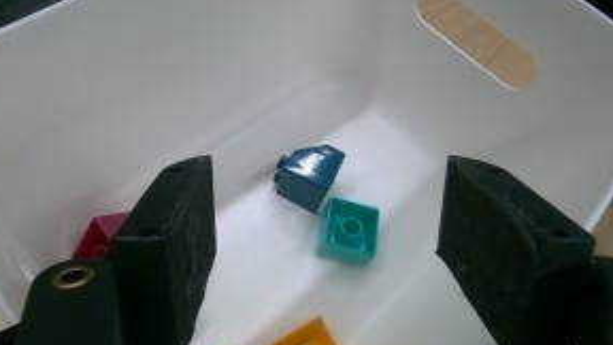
the teal square brick breadth:
1.2 inches
the teal square brick depth value:
10.9 inches
